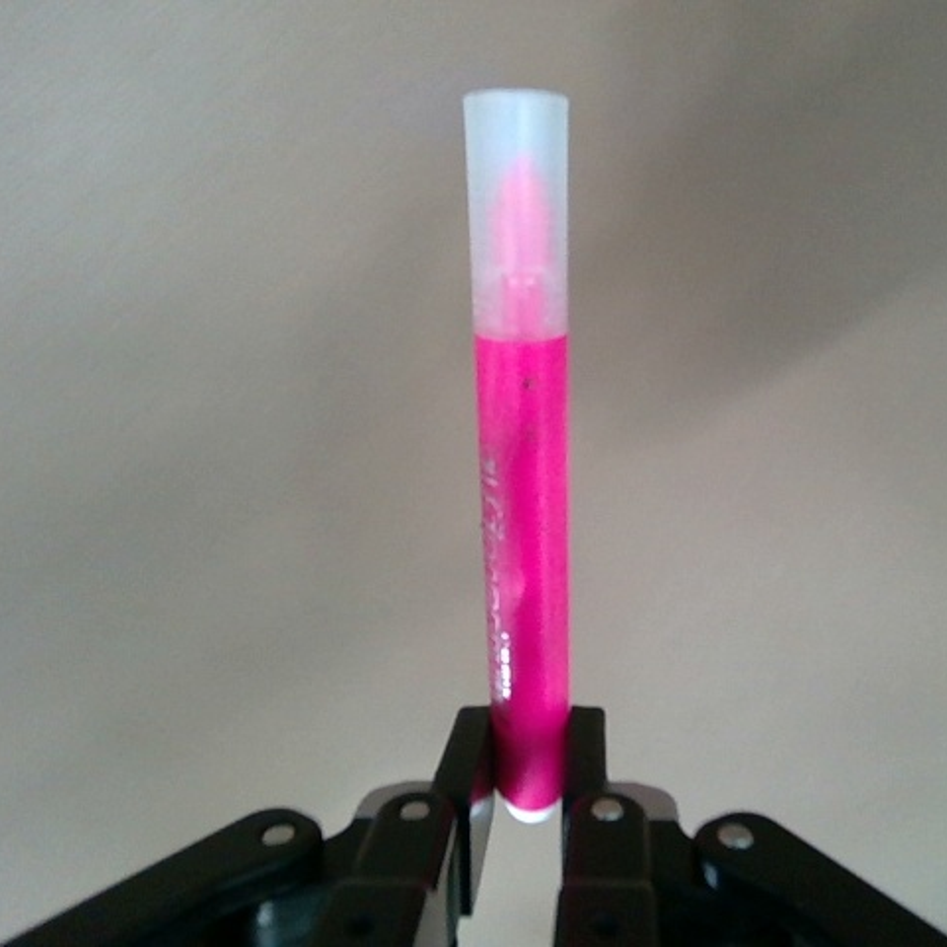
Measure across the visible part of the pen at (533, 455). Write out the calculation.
Actual size ≈ 1.5 cm
Edges: (481, 456), (569, 455)
Apparent size = √((569 − 481)² + (456 − 455)²) = 88 px
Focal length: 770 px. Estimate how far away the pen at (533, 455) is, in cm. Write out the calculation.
Depth = focal length × actual size ÷ apparent size = 770 × 1.5 ÷ 88 = 13.1 cm
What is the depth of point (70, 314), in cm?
22.5
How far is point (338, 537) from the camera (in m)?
0.288
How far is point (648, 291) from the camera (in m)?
0.238
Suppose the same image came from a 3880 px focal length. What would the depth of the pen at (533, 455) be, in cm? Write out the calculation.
Depth = focal length × actual size ÷ apparent size = 3880 × 1.5 ÷ 88 = 66.1 cm
